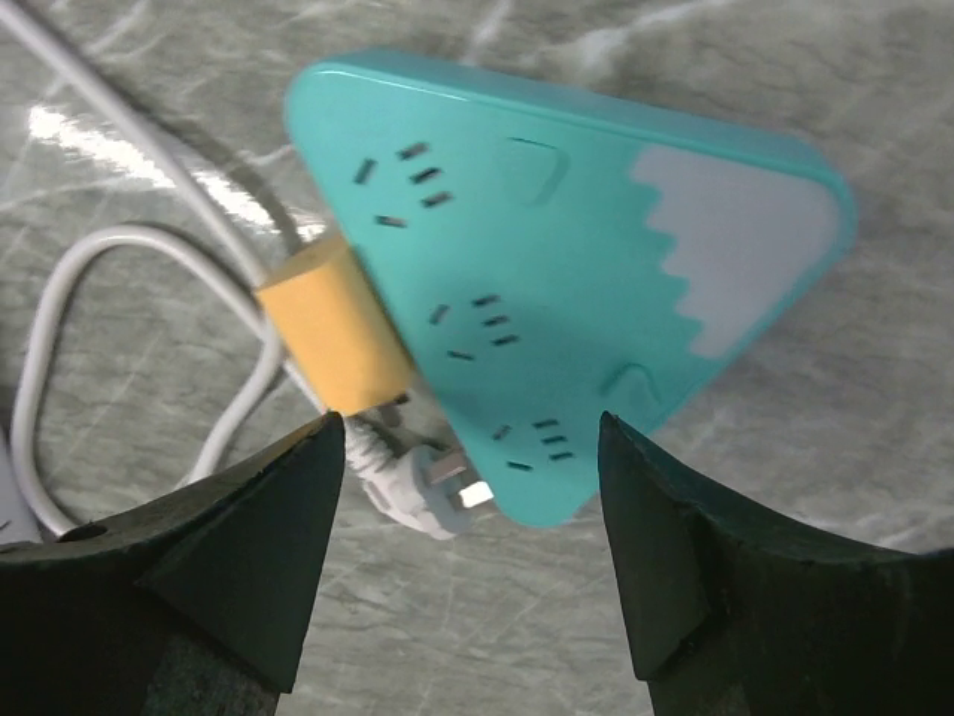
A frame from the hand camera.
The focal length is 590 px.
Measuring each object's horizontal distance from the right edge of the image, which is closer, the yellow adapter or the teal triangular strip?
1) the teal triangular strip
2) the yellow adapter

1)

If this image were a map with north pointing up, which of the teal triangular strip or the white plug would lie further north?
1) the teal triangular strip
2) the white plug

1)

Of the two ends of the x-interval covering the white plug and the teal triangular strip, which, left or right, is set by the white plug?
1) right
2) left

2)

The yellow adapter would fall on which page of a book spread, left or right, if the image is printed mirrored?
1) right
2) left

1)

